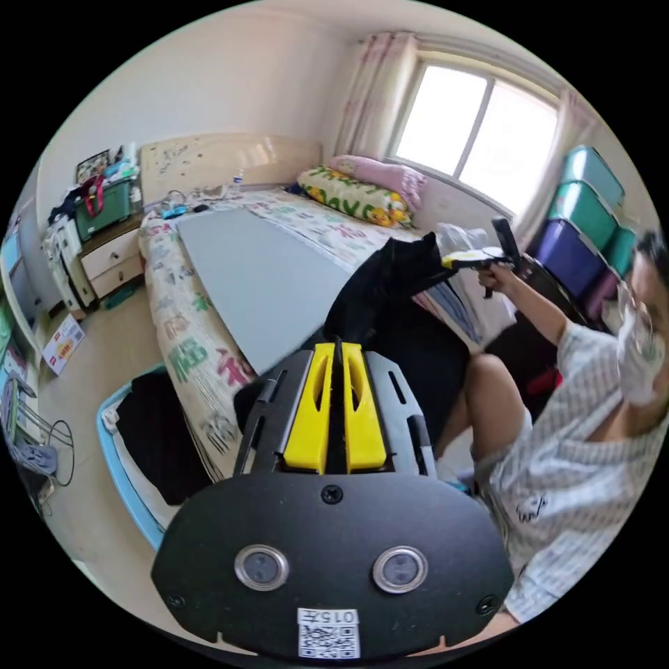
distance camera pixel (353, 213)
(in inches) 50.3 inches
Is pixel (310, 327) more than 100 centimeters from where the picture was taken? no
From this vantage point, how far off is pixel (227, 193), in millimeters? 1144 millimeters
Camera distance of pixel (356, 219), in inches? 50.1 inches
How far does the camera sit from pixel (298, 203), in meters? 1.292 meters
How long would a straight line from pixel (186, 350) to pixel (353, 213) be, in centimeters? 141.0 centimeters
